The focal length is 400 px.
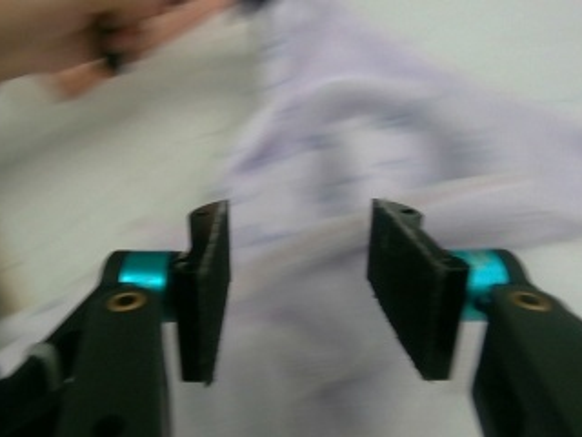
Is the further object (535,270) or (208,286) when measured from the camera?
(535,270)

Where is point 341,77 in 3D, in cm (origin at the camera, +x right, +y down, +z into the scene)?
(3.7, -10.7, 30.3)

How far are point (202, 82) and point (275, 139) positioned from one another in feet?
0.388

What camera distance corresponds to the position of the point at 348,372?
168 mm

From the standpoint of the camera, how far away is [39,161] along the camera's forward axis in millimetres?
322

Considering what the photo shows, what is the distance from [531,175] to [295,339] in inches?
5.79

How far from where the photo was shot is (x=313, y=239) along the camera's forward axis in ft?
0.692

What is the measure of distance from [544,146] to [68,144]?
13.71 inches

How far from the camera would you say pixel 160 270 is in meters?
0.079

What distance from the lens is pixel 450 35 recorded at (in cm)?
30.7

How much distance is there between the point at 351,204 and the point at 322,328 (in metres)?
0.073

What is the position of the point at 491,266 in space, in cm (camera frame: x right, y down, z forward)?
(4.1, 1.0, 8.4)

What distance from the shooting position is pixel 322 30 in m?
0.358

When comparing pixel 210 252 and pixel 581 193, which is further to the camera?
pixel 581 193

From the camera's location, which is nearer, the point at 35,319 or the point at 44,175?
the point at 35,319

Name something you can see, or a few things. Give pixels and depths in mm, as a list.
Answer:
- pale cloth (384,137): 252 mm

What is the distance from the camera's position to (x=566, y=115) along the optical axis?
0.234 m

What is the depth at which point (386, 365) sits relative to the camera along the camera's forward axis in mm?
166
